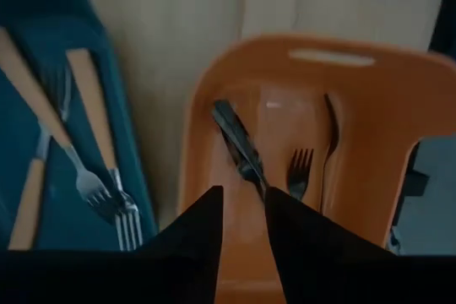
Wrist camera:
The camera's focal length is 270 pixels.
The along-axis distance from the fingertips to the handle at (8, 59) works out to 15 cm.
The along-axis distance from the fingertips to the fork at (298, 174) works out to 17 cm.
The fork at (298, 174) is positioned to the gripper's right.
Relative to the gripper, the handle at (8, 59) is on the left.
In the wrist camera image, pointing straight at the handle at (8, 59) requires the gripper to move up.
